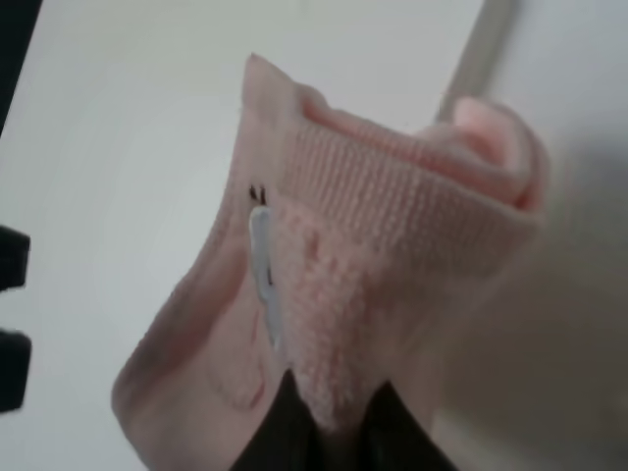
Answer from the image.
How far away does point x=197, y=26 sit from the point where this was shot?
345 millimeters
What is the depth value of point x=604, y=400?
199 millimeters
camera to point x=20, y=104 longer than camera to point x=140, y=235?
Yes
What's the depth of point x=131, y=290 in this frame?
352 millimeters
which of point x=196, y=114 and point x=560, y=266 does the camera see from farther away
Point x=196, y=114
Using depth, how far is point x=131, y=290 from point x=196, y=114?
110 millimeters
